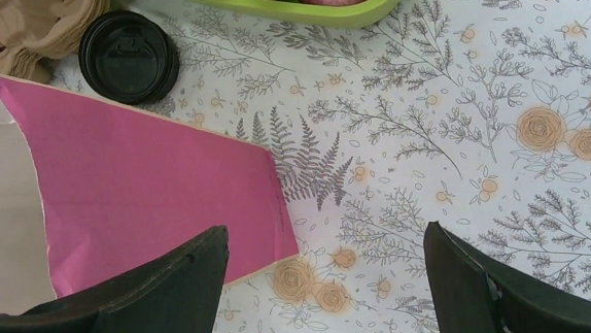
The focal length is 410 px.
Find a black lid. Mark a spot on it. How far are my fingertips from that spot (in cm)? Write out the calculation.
Where the fingertips would meet: at (326, 235), depth ~ 14.9 cm
Black lid: at (129, 57), depth ~ 42.2 cm
Forward = object depth - fingertip depth = 42.2 - 14.9 = 27.3 cm
Right of the fingertips ~ -21.0 cm
Down from the fingertips ~ -15.1 cm
Distance = sqrt(forward**2 + right**2 + down**2) = sqrt(27.3**2 + (-21.0)**2 + (-15.1)**2) = 37.6 cm
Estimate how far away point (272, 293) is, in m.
0.399
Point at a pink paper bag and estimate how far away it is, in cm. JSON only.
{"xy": [134, 180], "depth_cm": 19.2}
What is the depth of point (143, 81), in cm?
42.2
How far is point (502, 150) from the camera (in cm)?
35.9
